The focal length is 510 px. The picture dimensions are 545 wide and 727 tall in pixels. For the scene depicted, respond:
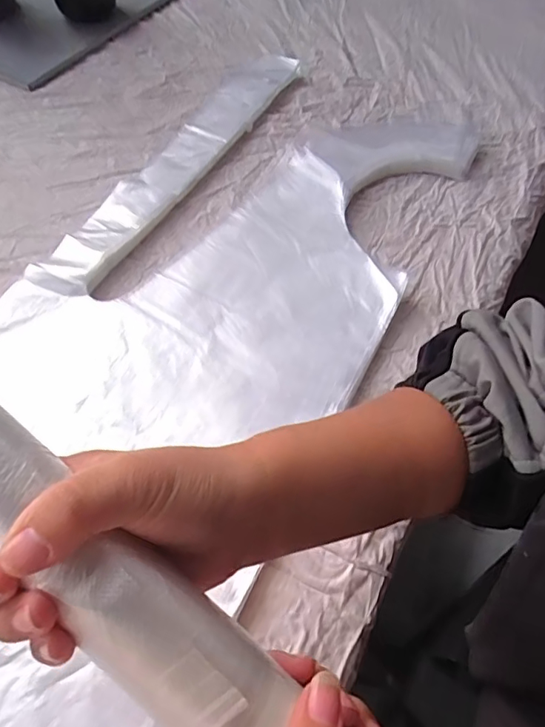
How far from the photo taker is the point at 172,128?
603mm

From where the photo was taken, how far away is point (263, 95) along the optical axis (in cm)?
63.5

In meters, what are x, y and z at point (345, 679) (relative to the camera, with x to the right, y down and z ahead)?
(0.046, 0.201, 0.326)

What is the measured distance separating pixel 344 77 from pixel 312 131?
0.19 meters

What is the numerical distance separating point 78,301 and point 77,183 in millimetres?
185

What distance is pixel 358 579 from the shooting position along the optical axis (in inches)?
13.97

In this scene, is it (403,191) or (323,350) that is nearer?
(323,350)

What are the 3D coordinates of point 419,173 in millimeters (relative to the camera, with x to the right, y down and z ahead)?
(165, -213, 575)

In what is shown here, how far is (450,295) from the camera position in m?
0.49

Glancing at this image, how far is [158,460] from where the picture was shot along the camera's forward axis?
192mm

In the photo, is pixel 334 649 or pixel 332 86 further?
pixel 332 86

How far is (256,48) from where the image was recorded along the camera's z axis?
2.367 ft

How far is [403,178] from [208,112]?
0.801 feet

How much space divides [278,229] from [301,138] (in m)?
0.12

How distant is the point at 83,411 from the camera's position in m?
0.40

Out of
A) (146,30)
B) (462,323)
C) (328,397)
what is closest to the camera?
(462,323)

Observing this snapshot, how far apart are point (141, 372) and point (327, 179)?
28.4 cm

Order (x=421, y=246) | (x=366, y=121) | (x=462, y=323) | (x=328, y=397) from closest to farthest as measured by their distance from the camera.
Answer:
(x=462, y=323) < (x=328, y=397) < (x=421, y=246) < (x=366, y=121)

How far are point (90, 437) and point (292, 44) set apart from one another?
63.3 centimetres

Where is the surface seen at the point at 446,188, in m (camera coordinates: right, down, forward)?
(0.194, -0.195, 0.571)

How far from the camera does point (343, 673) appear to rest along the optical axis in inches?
12.88

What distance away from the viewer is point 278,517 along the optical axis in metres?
0.22

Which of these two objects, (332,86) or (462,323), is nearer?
(462,323)
